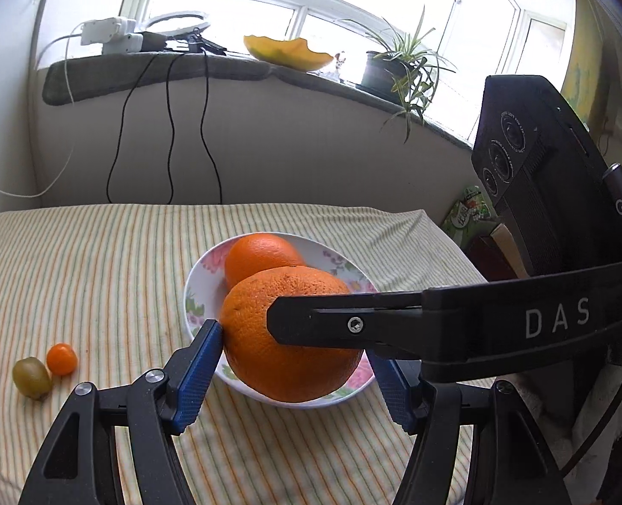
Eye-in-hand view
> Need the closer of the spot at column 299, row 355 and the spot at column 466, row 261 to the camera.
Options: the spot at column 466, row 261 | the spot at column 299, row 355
the spot at column 299, row 355
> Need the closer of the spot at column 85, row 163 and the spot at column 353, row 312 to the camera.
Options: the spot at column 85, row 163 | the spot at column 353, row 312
the spot at column 353, row 312
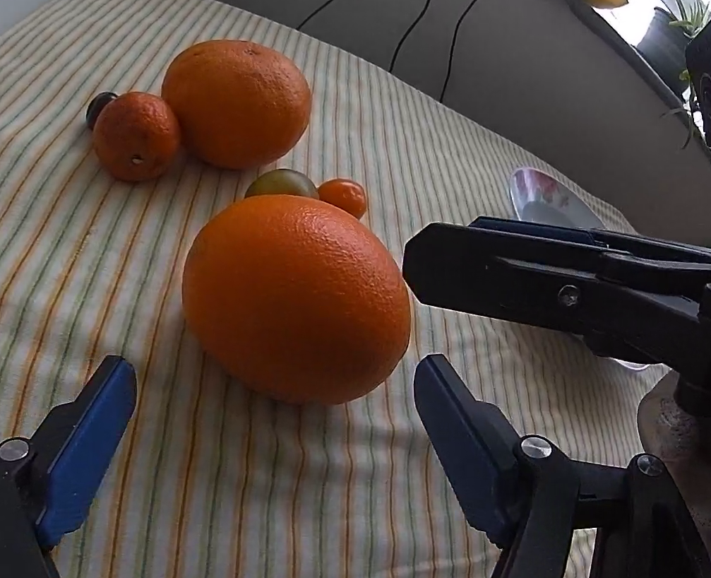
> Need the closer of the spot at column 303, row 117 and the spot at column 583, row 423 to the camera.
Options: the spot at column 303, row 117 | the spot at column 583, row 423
the spot at column 303, row 117
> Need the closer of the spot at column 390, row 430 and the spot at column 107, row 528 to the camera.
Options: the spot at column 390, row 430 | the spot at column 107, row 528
the spot at column 107, row 528
